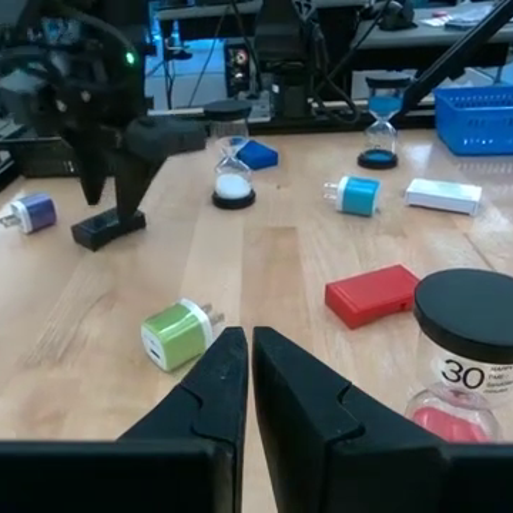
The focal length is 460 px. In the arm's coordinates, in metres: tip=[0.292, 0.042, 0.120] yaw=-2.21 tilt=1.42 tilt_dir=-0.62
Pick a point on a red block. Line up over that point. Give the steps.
Red block: pixel (374, 294)
Spot straight below the gripper: below the image
Error right in the image ≈ 0.095 m
Error up in the image ≈ 0.171 m
Image right, in the arm's axes = (cos(yaw), sin(yaw)) = (cos(-2.21), sin(-2.21)) = (-0.597, -0.803)
Image up, in the arm's axes = (-sin(yaw), cos(yaw)) = (0.803, -0.597)
Move = error right × image right + error up × image up = 0.095 × (-0.597, -0.803) + 0.171 × (0.803, -0.597) = (0.081, -0.178) m
Target = tip + move = (0.292, 0.042) + (0.081, -0.178) = (0.373, -0.136) m
Distance to move = √(0.081² + (-0.178)²) = 0.196 m
Lined up already (within 0.02 m)? 0.196 ≥ 0.02, so no
